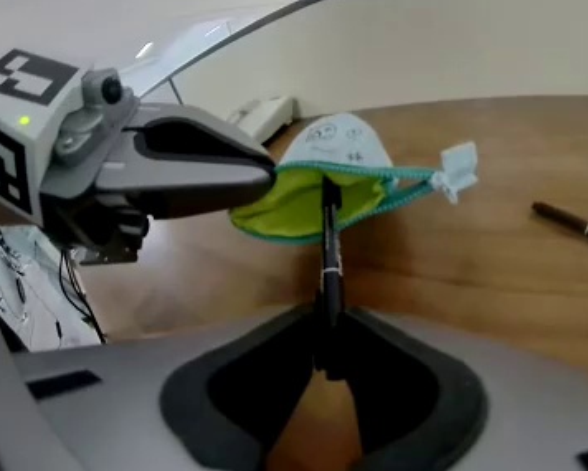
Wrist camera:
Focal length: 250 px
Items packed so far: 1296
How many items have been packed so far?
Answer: So far, 1296 items have been packed.
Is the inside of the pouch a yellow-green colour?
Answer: Yes, it is.
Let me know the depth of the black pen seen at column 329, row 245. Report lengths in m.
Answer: 0.138 m
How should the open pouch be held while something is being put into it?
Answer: Grip it gently by the edge of its opening so that the mouth stays wide open.
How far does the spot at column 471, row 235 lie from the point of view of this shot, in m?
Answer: 0.178 m
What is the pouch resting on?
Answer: The pouch is on a brown wooden table.
